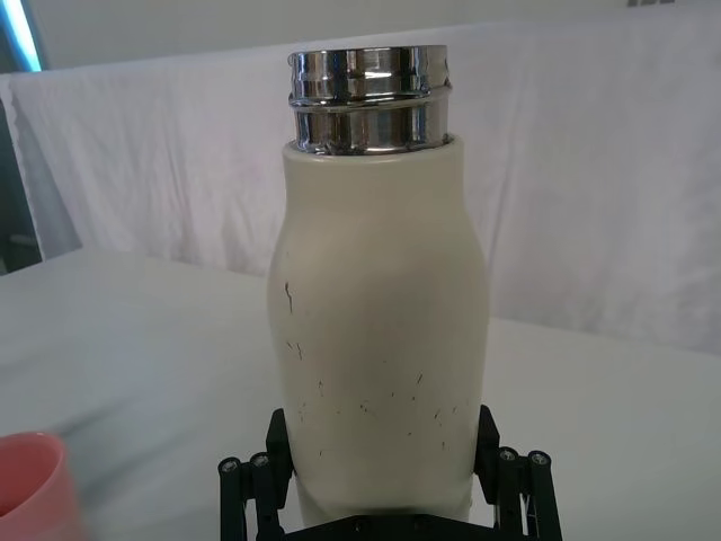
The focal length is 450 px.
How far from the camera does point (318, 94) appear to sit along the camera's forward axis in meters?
0.10

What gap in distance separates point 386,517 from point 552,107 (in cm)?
44.5

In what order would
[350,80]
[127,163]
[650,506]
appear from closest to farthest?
1. [350,80]
2. [650,506]
3. [127,163]

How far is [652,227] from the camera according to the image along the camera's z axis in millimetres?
452

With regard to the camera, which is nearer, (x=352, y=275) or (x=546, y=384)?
(x=352, y=275)

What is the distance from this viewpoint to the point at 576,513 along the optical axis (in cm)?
27.5

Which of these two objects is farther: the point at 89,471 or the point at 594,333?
the point at 594,333

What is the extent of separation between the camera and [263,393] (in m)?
0.40

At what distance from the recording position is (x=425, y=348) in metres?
0.12

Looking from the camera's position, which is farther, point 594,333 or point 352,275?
point 594,333

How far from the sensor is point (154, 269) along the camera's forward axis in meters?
0.70

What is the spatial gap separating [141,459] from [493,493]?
0.957ft

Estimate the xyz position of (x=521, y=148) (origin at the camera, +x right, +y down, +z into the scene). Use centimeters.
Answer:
(16.9, -14.0, 47.6)

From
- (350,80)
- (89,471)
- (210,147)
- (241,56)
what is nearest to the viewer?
(350,80)

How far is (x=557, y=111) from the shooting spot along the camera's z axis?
44.9 centimetres

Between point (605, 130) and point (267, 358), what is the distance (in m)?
0.41

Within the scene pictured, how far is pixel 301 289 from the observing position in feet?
0.36

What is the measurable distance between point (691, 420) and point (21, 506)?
437mm

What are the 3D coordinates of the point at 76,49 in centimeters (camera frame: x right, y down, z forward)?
(-66.4, -52.7, 101.2)

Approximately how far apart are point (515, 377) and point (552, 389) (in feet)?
0.11

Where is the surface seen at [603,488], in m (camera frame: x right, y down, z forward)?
(0.158, 0.139, 0.290)

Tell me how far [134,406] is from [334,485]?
12.85 inches

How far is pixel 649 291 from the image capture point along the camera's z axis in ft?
1.56
